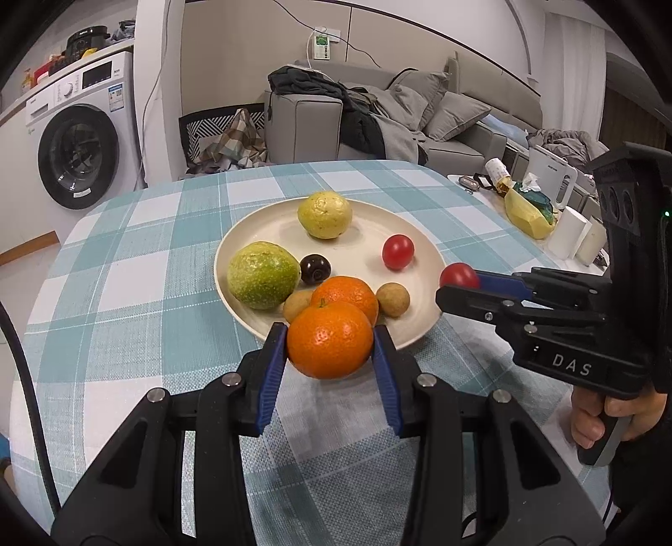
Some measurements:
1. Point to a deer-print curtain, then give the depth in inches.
no deer-print curtain in view
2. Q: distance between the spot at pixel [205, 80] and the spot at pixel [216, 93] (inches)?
about 4.7 inches
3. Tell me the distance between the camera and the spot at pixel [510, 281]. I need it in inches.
about 5.8 inches
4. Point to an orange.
[330, 342]
